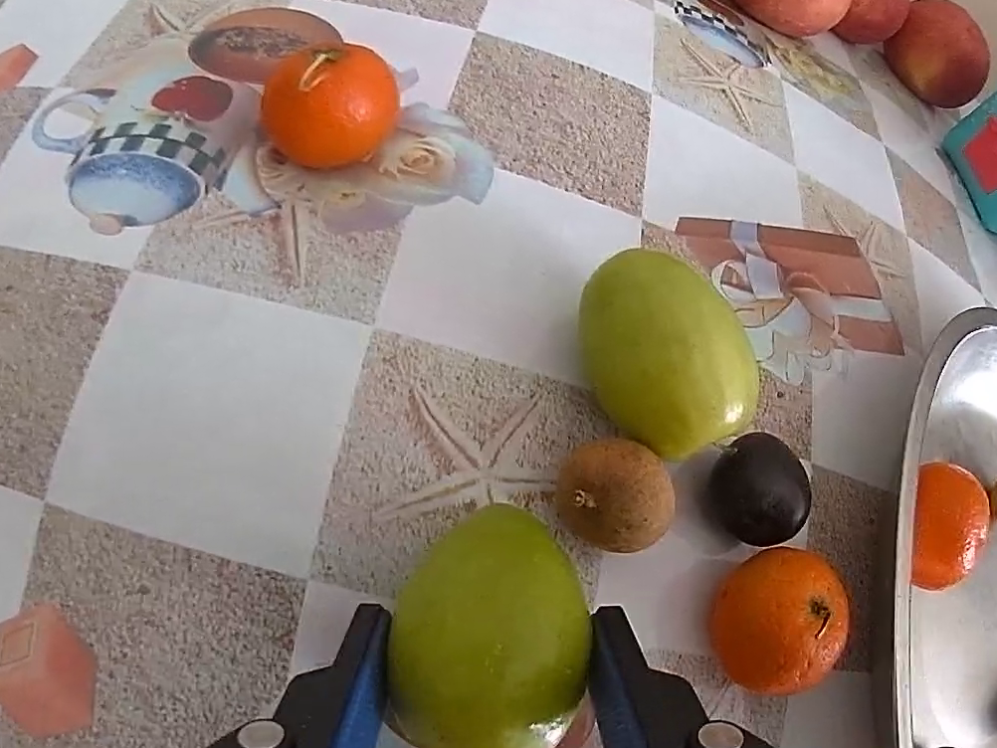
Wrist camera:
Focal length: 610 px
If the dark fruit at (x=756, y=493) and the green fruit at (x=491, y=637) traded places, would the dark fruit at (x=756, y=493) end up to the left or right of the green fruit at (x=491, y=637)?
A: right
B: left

B: left

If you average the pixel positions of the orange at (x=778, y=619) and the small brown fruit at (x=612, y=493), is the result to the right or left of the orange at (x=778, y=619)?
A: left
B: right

A: left

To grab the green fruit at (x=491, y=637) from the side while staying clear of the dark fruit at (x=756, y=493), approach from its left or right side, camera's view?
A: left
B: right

A: left

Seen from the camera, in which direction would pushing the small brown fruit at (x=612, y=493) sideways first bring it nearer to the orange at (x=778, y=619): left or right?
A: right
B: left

A: right

